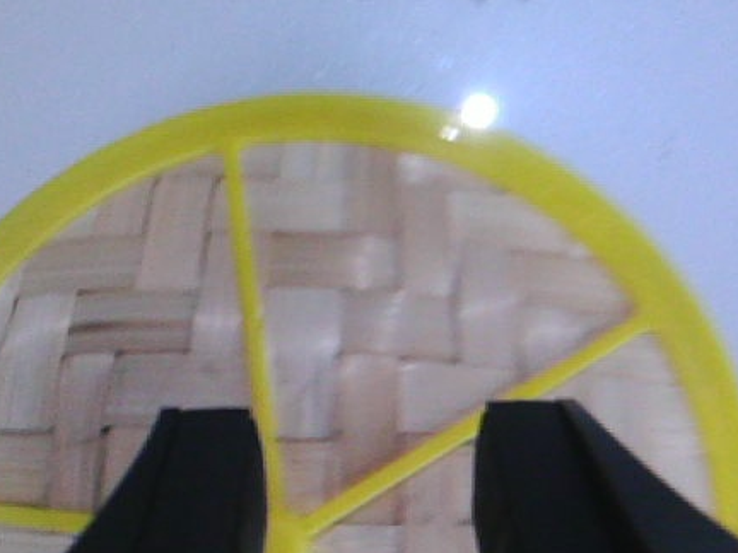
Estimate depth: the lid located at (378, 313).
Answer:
Around 18.9 cm
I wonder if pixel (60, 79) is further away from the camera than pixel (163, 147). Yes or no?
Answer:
Yes
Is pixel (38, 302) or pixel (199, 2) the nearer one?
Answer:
Pixel (38, 302)
